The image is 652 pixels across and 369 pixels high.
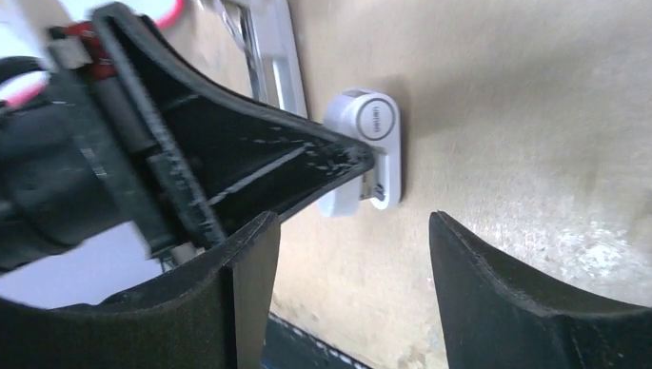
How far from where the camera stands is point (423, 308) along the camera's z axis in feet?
0.756

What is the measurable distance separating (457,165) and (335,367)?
20.9 cm

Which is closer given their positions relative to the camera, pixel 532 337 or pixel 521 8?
pixel 532 337

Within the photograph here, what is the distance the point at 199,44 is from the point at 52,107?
0.950 feet

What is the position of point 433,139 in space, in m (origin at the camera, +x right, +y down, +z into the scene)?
(0.053, -0.022, 0.199)

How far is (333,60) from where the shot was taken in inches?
9.89

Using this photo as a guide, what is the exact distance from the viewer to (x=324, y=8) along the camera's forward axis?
0.249m

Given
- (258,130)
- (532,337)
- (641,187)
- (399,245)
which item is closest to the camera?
(532,337)

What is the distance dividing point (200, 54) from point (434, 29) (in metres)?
0.306

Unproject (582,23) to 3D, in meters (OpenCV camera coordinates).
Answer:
(0.088, -0.055, 0.134)

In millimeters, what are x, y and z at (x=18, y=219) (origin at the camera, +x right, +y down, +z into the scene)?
(-111, 13, 158)

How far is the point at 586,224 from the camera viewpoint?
0.146 metres

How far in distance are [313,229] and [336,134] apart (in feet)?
0.450

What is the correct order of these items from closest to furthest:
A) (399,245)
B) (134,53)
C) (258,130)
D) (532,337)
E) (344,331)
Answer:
1. (532,337)
2. (134,53)
3. (258,130)
4. (399,245)
5. (344,331)

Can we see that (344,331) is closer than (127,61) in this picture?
No

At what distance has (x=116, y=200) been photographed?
15.3 cm

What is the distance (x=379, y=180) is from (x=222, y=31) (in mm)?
240

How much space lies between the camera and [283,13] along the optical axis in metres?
0.278

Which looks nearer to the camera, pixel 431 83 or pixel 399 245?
pixel 431 83

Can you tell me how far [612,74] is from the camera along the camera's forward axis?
0.129m

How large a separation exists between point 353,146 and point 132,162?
0.091 meters

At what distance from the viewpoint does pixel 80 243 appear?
0.178 m

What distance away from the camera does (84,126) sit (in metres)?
0.146
